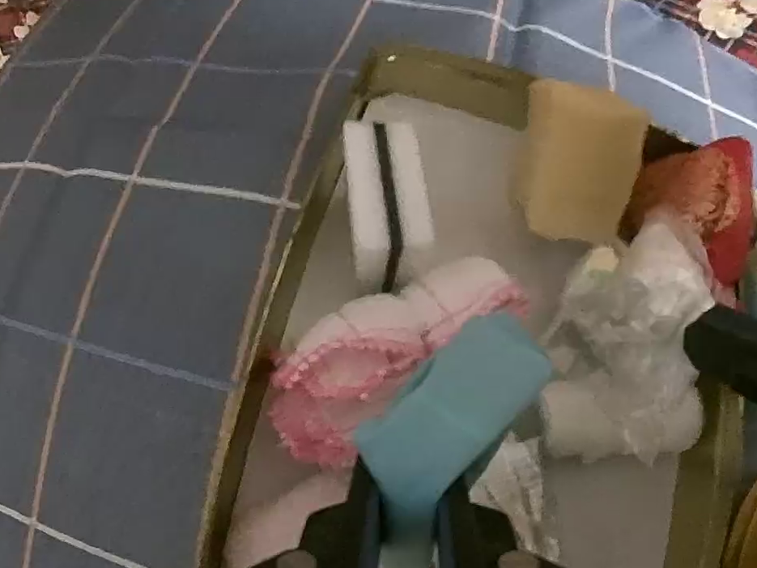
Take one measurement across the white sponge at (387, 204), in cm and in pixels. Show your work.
Real size ≈ 2.8 cm
Opposite edges: (349, 208), (428, 200)
Apparent size = sqrt((428 - 349)^2 + (208 - 200)^2) = 79 px
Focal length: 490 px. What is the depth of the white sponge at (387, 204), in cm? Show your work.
Depth = focal length * real size / apparent size = 490 * 2.8 / 79 = 17.4 cm
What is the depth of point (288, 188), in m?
0.233
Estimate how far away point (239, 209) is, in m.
0.228
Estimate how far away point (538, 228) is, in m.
0.194
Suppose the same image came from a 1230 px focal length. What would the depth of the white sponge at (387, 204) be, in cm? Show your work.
Depth = focal length * real size / apparent size = 1230 * 2.8 / 79 = 43.6 cm
